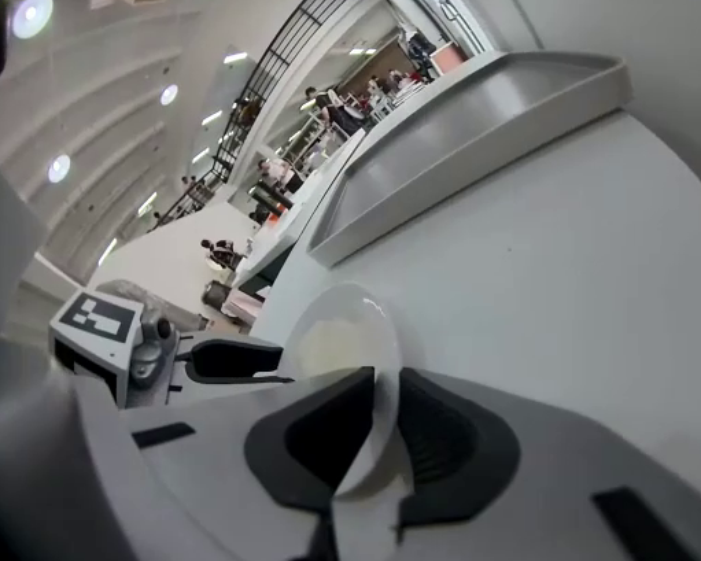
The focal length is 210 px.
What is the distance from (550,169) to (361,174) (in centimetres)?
28.0

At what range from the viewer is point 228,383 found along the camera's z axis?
0.141 meters

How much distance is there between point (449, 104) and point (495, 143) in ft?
0.652

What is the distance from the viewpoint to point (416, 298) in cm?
13.0

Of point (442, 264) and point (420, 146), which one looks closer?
point (442, 264)

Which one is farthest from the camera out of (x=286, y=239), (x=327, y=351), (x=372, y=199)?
(x=286, y=239)

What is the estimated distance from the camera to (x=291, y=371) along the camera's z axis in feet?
0.568

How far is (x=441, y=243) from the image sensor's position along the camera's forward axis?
134mm

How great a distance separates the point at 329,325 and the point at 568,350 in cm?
15.2

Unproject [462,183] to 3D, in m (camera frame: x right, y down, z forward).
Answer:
(0.083, -0.074, 0.131)

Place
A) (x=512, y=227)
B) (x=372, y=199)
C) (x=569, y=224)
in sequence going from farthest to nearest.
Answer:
(x=372, y=199) → (x=512, y=227) → (x=569, y=224)

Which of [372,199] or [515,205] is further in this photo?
[372,199]

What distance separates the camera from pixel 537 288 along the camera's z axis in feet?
0.238

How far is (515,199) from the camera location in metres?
0.098

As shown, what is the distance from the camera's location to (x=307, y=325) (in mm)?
183

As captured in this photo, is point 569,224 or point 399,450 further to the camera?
point 399,450

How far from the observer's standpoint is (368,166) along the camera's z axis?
315 millimetres

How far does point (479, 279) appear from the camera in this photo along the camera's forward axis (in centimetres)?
10.0

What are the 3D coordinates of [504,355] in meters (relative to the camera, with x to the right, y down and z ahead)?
(0.067, 0.035, 0.074)

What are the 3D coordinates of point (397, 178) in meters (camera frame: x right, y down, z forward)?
(0.050, -0.114, 0.210)

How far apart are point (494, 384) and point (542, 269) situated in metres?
0.059

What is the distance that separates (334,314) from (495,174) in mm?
167
